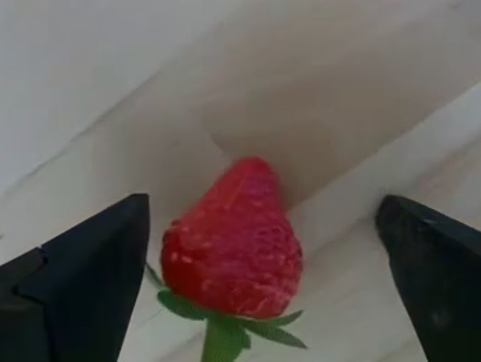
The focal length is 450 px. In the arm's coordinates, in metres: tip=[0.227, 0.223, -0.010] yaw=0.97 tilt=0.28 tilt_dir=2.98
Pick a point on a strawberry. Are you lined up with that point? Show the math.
Strawberry: at (234, 252)
Where the gripper would land: (269, 218)
Error right in the image ≈ -0.006 m
Error up in the image ≈ -0.002 m
Image right, in the arm's axes = (cos(yaw), sin(yaw)) = (cos(0.97), sin(0.97)) = (0.565, 0.825)
Image up, in the arm's axes = (-sin(yaw), cos(yaw)) = (-0.825, 0.565)
Move = error right · image right + error up · image up = -0.006 · (0.565, 0.825) + (-0.002) · (-0.825, 0.565) = (-0.002, -0.006) m
Goal = tip + move = (0.227, 0.223) + (-0.002, -0.006) = (0.225, 0.217) m
Distance to move = √((-0.002)² + (-0.006)²) = 0.006 m
Lined up (within 0.02 m)? 0.006 < 0.02, so yes
